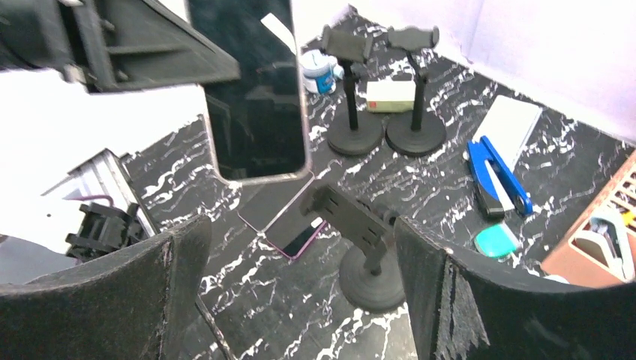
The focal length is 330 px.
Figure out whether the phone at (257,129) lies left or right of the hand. Left.
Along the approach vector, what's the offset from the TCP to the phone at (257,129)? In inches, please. Roughly 4.2 in.
